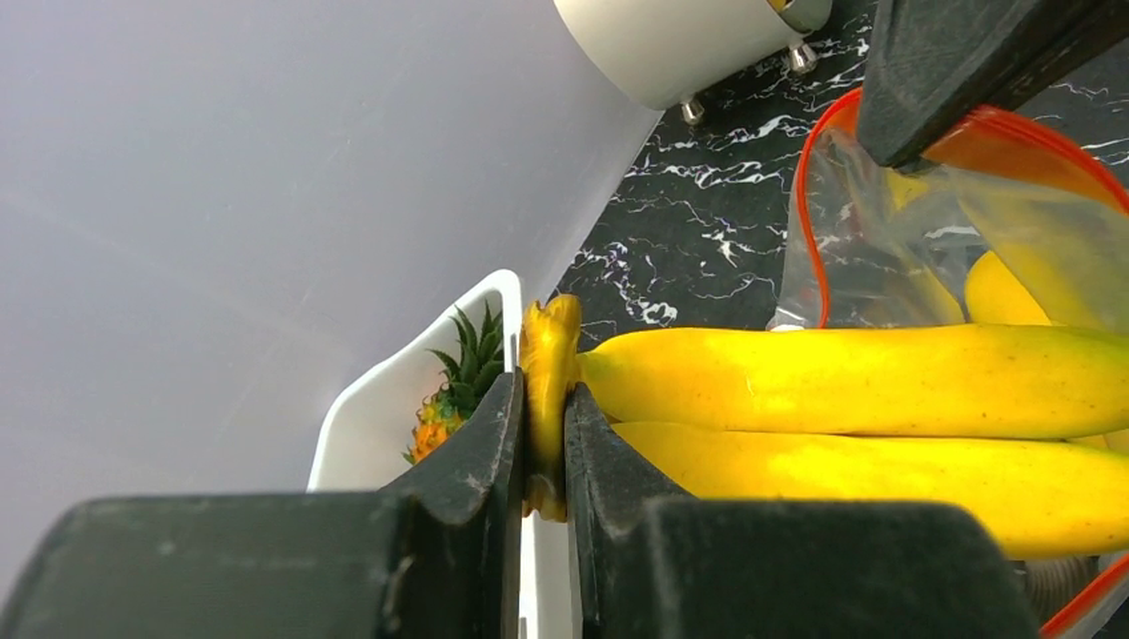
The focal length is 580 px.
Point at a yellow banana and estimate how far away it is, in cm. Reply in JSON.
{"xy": [1028, 382], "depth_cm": 14.9}
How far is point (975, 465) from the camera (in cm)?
14.6
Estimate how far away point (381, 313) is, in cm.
63.8
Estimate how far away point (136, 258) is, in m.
0.51
